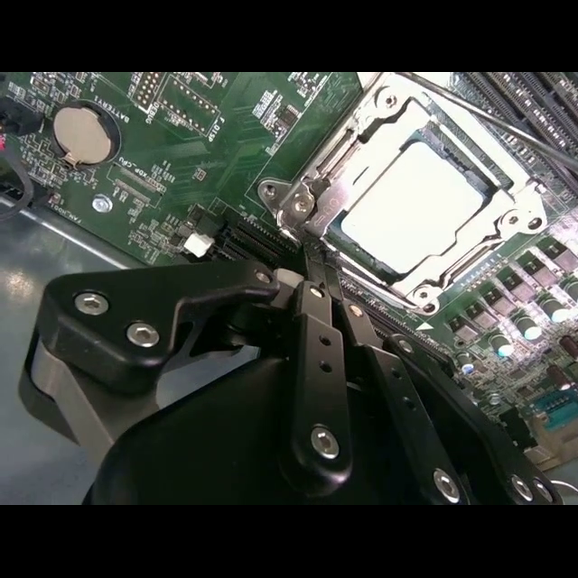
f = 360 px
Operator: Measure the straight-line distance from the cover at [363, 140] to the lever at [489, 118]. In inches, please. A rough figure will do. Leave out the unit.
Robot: 2
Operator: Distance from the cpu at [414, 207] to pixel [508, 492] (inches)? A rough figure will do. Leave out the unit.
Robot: 4
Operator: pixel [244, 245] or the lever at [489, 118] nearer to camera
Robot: lever at [489, 118]
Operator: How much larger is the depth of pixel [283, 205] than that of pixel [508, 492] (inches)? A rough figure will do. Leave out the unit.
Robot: 3
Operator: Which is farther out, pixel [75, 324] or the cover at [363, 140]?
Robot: cover at [363, 140]
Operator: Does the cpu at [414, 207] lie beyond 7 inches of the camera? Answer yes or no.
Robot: No
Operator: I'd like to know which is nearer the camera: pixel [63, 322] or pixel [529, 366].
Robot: pixel [63, 322]
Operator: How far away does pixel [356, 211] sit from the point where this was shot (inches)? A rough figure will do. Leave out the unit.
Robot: 5
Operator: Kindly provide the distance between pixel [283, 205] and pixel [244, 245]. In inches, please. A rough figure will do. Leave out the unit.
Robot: 1
